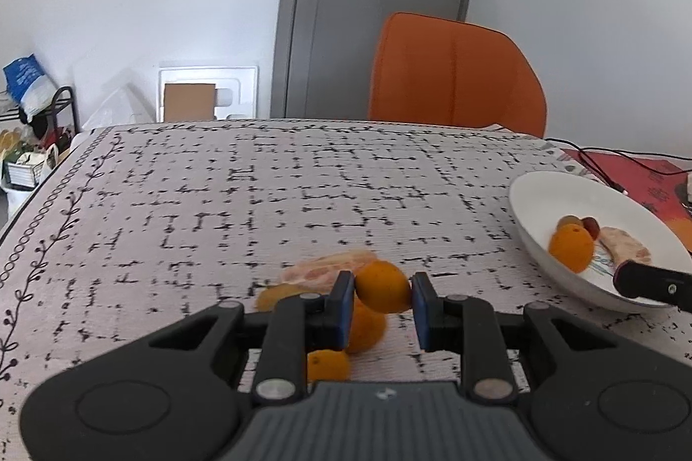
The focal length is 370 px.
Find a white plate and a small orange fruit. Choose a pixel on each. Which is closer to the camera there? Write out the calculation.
White plate: pixel (548, 196), depth ~ 35.4 cm
Small orange fruit: pixel (382, 286), depth ~ 13.9 cm
Depths: 13.9 < 35.4
Closer: small orange fruit
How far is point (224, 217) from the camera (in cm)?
27.2
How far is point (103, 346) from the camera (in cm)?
15.1
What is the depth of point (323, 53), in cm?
156.2
